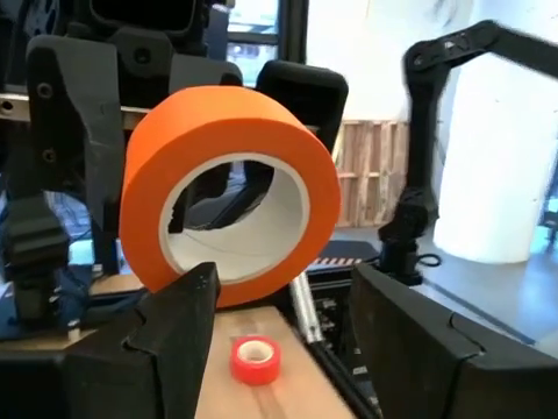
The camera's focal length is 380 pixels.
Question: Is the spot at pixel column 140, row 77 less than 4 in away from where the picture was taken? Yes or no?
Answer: No

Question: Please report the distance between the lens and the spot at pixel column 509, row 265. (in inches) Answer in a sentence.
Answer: The spot at pixel column 509, row 265 has a depth from the camera of 121.7 in.

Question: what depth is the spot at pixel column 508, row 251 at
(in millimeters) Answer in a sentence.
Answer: The spot at pixel column 508, row 251 has a depth from the camera of 3084 mm.

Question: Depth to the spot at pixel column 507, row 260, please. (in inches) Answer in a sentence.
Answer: The distance from the camera to the spot at pixel column 507, row 260 is 122.5 in.

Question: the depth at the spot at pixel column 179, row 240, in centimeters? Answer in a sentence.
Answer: The distance between the lens and the spot at pixel column 179, row 240 is 10.5 cm.

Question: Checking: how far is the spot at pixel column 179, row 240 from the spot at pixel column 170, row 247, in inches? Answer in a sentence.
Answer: The spot at pixel column 179, row 240 and the spot at pixel column 170, row 247 sit about 0.4 in from each other.

